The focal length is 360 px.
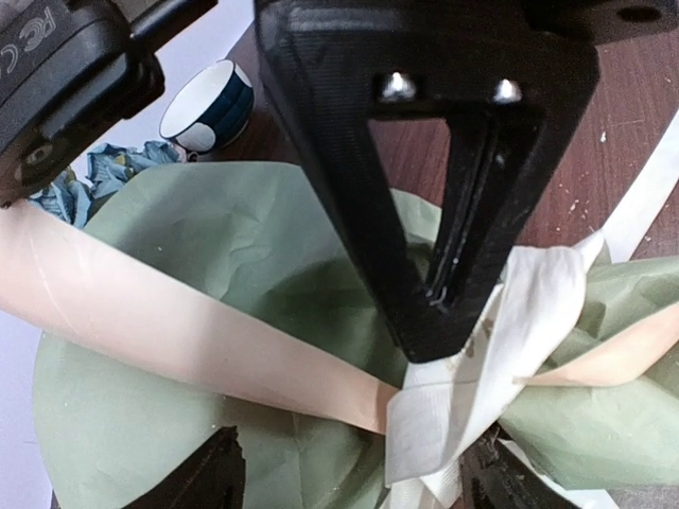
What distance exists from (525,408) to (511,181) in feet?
0.224

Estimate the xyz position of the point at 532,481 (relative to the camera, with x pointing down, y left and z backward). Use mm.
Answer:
(47, -40, -61)

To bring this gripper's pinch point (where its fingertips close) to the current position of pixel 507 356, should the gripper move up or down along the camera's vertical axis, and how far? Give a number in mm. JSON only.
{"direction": "up", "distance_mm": 30}

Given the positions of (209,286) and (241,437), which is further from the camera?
(209,286)

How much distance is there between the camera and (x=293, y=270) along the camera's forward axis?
147mm

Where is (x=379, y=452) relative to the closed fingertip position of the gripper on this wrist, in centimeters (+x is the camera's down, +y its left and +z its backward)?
(2.6, -1.2, -4.4)

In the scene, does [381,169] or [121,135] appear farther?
[121,135]

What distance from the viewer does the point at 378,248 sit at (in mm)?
65

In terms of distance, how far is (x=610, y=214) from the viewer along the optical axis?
16.8cm

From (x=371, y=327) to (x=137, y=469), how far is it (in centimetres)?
12.5

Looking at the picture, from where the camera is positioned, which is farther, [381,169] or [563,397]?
[563,397]

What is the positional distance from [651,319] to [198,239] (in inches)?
7.62

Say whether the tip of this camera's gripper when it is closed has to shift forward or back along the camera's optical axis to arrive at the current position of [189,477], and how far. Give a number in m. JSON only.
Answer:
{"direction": "back", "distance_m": 0.029}

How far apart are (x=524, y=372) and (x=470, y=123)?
0.063 m

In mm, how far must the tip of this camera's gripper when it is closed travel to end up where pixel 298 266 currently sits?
78

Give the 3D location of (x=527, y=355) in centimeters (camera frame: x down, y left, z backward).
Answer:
(2.3, -4.7, -8.3)

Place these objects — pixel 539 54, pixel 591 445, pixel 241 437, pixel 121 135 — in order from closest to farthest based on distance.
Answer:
pixel 539 54 < pixel 591 445 < pixel 241 437 < pixel 121 135

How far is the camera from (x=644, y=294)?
0.094 meters

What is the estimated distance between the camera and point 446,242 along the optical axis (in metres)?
0.078

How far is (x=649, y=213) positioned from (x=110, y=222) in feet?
0.997

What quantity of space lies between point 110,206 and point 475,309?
0.635ft

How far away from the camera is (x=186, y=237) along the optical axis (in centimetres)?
17.3

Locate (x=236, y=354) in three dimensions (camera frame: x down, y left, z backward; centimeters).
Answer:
(2.3, 2.9, -8.7)

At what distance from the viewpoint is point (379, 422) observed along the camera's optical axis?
0.371 ft

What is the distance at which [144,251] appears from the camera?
15.7 centimetres

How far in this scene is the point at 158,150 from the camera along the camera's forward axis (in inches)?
9.40

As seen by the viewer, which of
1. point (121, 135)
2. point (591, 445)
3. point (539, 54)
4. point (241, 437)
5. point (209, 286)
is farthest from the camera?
point (121, 135)
